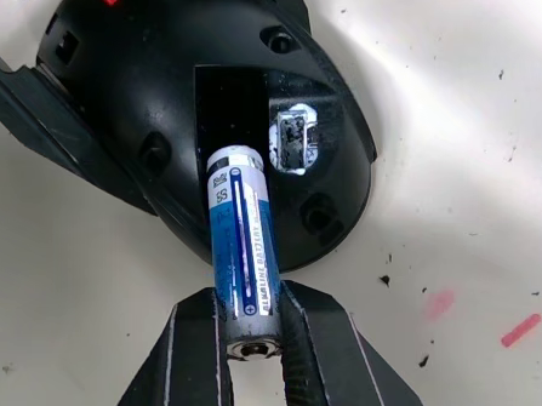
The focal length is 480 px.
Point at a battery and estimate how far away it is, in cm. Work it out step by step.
Position in the image: (240, 212)
Opposite edges: (213, 256), (273, 248)
Span in the image = √((273 − 213)² + (256 − 248)²) = 61 px
True span ≈ 1.3 cm
Depth = focal length × true span ÷ span in the image = 480 × 1.3 ÷ 61 = 10.2 cm
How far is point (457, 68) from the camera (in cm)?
13.3
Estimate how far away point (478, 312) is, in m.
0.122
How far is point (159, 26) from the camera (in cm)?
12.5
